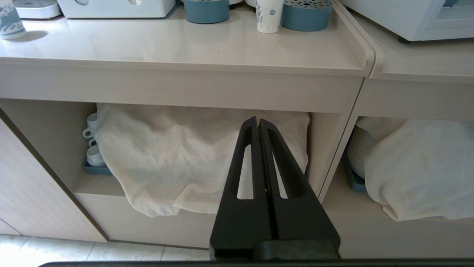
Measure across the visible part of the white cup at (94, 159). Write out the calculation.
True size ≈ 7.4 cm
Edges: (89, 147), (98, 166)
Apparent size = √((98 − 89)² + (166 − 147)²) = 21 px
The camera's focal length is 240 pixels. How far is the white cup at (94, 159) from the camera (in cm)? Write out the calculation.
Depth = focal length × true size ÷ apparent size = 240 × 7.4 ÷ 21 = 84.6 cm
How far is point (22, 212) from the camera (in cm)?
92.8
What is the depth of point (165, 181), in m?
0.82
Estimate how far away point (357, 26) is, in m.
0.51
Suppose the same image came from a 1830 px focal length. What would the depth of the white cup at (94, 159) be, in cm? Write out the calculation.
Depth = focal length × true size ÷ apparent size = 1830 × 7.4 ÷ 21 = 644.9 cm
